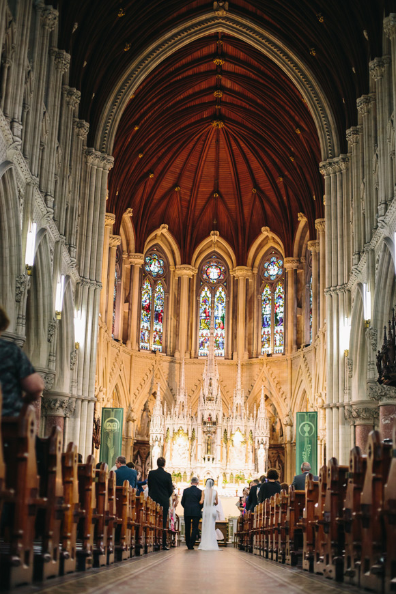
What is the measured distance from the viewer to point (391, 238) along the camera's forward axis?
18.6m

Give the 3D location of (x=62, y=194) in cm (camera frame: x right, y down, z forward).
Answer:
(-403, -306, 2256)

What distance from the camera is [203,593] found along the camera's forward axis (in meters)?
6.04

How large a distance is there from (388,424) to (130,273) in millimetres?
20621

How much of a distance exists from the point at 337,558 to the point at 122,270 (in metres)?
30.5

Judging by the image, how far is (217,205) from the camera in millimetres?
40176

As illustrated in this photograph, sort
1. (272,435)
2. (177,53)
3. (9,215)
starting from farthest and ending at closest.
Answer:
1. (272,435)
2. (177,53)
3. (9,215)

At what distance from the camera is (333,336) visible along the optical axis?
2576cm

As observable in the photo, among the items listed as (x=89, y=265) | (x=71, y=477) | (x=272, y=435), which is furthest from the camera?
(x=272, y=435)

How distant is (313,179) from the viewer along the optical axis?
3301 cm

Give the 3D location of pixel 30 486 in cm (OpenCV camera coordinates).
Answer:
(-121, 137, 545)

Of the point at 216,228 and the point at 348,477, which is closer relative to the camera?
the point at 348,477

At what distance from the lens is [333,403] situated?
24910 millimetres

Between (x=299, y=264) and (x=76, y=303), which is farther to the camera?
(x=299, y=264)

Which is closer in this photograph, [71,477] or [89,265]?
[71,477]

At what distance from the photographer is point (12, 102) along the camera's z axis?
1577 cm

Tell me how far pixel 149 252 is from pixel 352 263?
1680 centimetres

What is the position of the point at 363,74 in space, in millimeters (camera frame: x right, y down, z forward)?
(5099, -6844, 23346)

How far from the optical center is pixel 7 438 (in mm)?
5347

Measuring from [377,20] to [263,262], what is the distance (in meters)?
19.0

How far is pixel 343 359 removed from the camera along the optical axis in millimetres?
24900

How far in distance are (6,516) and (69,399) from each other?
1818cm

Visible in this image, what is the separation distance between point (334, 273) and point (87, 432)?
9945mm
